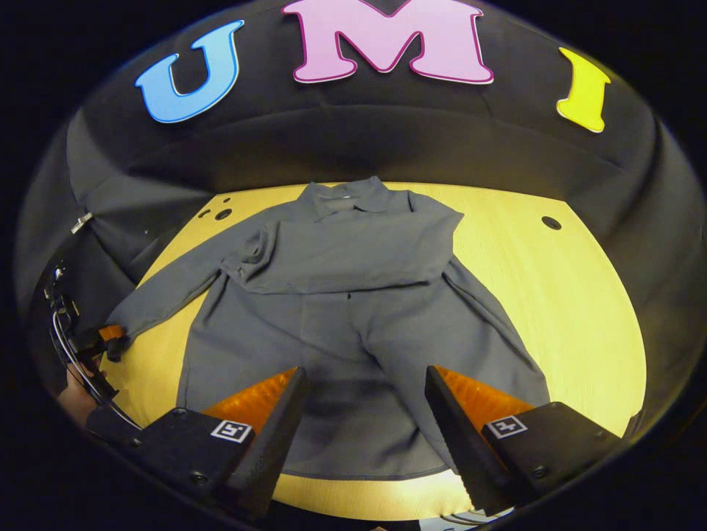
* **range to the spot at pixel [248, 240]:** 42.1 cm
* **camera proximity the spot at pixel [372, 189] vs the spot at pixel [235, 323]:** The spot at pixel [235, 323]
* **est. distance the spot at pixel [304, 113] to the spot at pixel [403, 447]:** 63.2 cm
